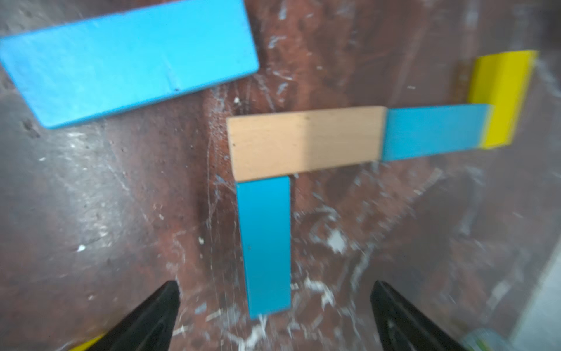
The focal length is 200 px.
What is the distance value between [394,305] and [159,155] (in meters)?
0.121

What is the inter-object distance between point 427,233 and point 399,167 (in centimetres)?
8.0

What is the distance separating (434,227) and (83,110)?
0.254 metres

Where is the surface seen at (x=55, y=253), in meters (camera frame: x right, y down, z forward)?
(-0.111, 0.037, 0.099)

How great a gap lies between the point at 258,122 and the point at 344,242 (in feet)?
0.371

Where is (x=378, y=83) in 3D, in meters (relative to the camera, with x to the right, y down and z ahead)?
(0.065, -0.054, 0.123)

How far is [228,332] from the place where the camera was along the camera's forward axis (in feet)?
0.482

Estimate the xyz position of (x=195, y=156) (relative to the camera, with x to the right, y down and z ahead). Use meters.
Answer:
(-0.042, -0.009, 0.104)

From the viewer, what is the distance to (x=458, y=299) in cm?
23.4

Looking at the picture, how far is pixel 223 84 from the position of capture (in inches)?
3.88

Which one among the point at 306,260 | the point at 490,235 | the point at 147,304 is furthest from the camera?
the point at 490,235

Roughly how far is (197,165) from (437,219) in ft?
0.682

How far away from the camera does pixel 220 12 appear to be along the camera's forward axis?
3.19 inches

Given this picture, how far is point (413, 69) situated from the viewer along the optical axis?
0.127m

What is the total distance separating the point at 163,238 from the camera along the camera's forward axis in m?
0.113

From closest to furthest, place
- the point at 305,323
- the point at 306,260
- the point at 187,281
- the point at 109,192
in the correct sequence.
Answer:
the point at 109,192
the point at 187,281
the point at 306,260
the point at 305,323

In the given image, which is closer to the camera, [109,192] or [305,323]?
[109,192]

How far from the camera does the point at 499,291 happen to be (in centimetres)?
25.9

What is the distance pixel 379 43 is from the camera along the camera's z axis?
0.380 ft

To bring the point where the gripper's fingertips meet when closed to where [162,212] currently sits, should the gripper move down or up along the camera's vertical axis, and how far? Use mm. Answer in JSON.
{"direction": "up", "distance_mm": 32}

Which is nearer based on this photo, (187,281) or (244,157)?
(244,157)

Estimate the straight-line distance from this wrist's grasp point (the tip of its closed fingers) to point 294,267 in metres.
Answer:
0.056

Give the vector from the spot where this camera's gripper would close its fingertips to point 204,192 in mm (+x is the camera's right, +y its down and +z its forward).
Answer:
(-40, -41, 16)

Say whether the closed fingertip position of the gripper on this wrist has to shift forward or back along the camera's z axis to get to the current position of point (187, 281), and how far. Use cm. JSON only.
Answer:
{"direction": "forward", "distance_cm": 3.0}

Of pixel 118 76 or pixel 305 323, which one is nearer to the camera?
pixel 118 76

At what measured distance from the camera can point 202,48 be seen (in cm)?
8.2

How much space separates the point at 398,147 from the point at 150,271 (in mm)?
166
